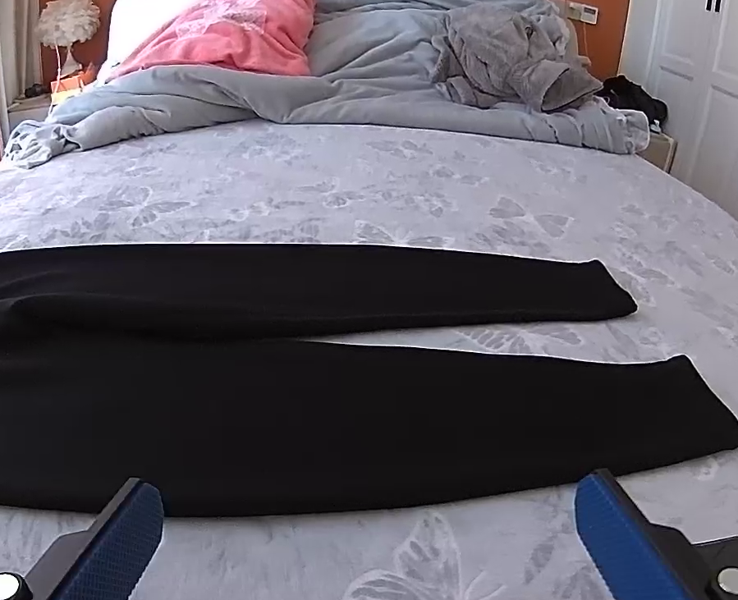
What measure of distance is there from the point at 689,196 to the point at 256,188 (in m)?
1.009

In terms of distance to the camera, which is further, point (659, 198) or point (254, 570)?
point (659, 198)

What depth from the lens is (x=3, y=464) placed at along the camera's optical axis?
283 mm

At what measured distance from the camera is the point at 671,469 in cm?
34.7

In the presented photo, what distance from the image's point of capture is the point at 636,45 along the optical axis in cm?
203.0

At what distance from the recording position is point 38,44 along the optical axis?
179.4cm

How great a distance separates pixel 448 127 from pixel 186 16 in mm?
888

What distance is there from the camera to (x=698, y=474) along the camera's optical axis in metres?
0.340

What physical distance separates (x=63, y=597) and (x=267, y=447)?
280 mm

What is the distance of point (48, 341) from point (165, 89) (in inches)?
34.14

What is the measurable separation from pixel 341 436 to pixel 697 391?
13.27 inches

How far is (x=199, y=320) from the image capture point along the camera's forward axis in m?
0.437

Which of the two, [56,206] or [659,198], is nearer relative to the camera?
[56,206]

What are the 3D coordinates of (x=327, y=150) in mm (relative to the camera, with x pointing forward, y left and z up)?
(992, 84, 303)

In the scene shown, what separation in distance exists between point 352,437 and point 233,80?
1.020 metres

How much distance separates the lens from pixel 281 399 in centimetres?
37.7

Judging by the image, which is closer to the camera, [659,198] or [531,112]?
[659,198]

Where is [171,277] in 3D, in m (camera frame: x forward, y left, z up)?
(0.505, 0.207, 0.026)

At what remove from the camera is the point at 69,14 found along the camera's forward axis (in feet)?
5.298

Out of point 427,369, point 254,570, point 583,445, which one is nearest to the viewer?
point 254,570

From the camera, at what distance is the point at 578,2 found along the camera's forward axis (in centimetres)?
193.6

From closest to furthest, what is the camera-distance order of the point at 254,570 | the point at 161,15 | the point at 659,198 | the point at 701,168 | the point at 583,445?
the point at 254,570, the point at 583,445, the point at 659,198, the point at 161,15, the point at 701,168

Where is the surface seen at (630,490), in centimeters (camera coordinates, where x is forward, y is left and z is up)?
(32.9, -20.1, -14.3)
